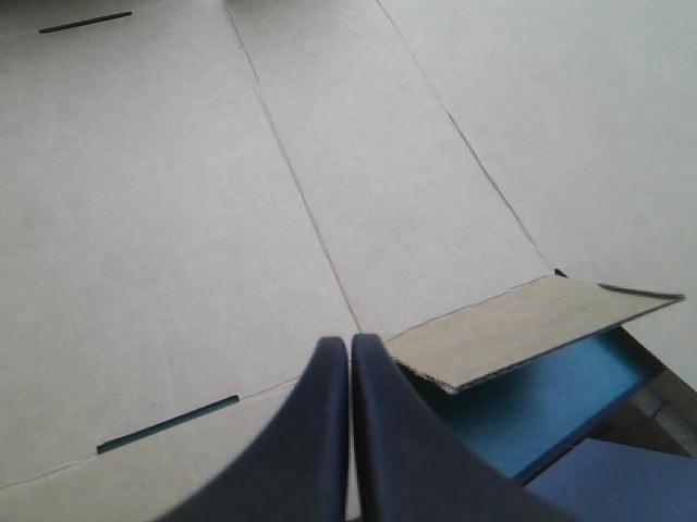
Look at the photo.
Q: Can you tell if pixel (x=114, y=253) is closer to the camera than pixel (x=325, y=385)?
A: no
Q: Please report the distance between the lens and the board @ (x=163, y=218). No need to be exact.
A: 28 centimeters
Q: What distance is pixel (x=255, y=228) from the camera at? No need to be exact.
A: 28 centimeters
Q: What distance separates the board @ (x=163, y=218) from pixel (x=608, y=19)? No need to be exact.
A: 32 centimeters
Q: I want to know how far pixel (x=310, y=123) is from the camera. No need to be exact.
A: 31 centimeters
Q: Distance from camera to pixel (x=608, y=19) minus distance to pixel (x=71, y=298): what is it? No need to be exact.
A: 11 centimeters
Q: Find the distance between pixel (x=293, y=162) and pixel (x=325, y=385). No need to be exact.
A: 22 centimeters
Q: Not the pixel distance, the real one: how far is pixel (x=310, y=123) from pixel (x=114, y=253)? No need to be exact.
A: 13 centimeters
